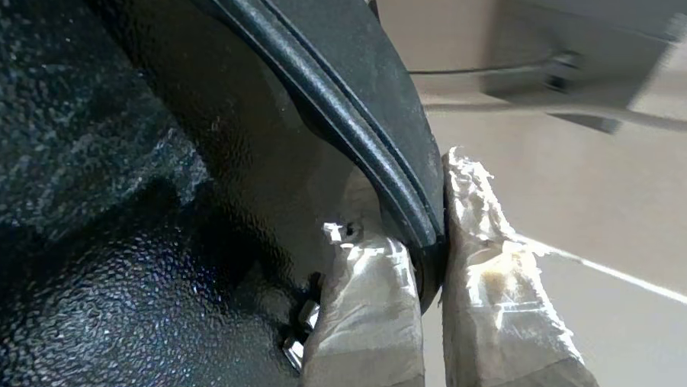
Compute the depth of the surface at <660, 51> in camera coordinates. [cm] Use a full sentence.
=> The camera is separated from the surface at <660, 51> by 25.8 cm.
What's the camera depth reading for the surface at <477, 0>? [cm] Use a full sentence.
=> The range from the camera to the surface at <477, 0> is 28.8 cm.
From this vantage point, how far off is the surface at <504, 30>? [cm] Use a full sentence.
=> Judging by eye, the surface at <504, 30> is 29.8 cm from the camera.
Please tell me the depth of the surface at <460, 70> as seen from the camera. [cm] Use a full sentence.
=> Measured from the camera, the surface at <460, 70> is 34.5 cm away.
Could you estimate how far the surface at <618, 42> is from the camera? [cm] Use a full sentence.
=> The distance from the camera to the surface at <618, 42> is 26.7 cm.
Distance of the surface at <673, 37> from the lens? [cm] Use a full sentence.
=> Looking through the camera, the surface at <673, 37> is about 24.8 cm away.
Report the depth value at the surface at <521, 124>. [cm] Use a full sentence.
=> Measured from the camera, the surface at <521, 124> is 36.4 cm away.
